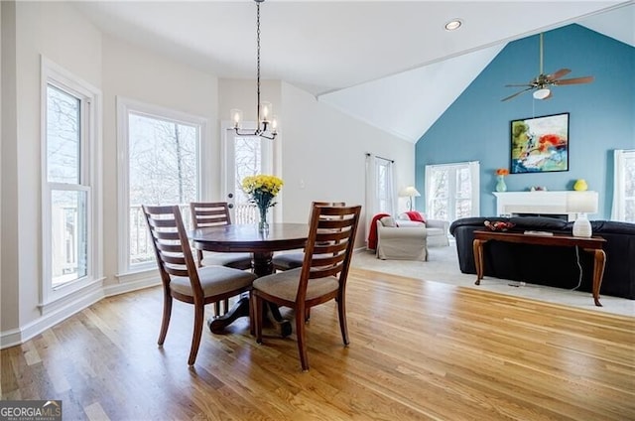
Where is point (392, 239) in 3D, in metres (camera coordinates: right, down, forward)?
(1.26, 0.49, 4.91)

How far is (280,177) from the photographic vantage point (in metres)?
4.16

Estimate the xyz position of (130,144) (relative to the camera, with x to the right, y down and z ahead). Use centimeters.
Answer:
(-209, -74, 325)

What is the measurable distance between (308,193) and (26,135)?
10.5ft

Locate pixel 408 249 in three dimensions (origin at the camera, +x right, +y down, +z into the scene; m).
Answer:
(1.52, 0.66, 4.87)

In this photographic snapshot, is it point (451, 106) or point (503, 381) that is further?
point (451, 106)

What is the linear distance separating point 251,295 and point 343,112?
14.0 ft

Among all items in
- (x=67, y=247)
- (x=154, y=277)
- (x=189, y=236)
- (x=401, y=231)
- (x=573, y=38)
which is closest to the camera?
(x=189, y=236)

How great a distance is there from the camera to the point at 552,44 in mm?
6242

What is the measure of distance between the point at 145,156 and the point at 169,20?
57.6 inches

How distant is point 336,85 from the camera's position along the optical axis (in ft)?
14.5

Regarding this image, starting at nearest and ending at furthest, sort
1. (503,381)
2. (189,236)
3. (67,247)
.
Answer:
(503,381) → (189,236) → (67,247)

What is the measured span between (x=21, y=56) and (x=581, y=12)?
15.1 feet

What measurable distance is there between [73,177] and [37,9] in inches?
51.7

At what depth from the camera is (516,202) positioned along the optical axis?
643cm

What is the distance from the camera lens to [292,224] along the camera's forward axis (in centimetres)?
291

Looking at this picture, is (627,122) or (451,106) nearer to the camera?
(627,122)

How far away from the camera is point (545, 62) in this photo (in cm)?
634

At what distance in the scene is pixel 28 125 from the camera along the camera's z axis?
83.7 inches

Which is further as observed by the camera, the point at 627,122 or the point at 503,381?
the point at 627,122

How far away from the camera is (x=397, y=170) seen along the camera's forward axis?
7277 mm

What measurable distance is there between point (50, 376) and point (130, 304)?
3.84 feet

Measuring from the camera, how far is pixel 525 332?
219 cm
